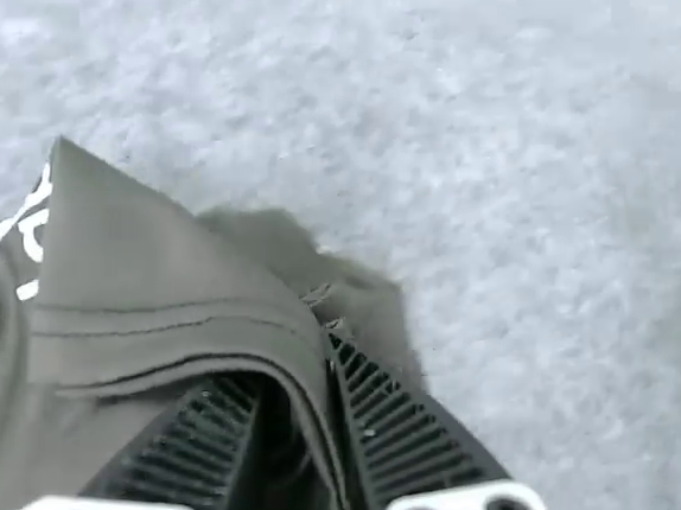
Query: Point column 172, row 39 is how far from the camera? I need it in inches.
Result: 10 in
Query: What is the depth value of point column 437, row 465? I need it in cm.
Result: 9 cm
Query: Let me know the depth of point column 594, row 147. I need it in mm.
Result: 299 mm
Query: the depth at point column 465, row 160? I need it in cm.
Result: 27 cm
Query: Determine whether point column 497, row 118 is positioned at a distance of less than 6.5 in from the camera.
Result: no
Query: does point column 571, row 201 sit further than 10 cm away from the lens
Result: yes
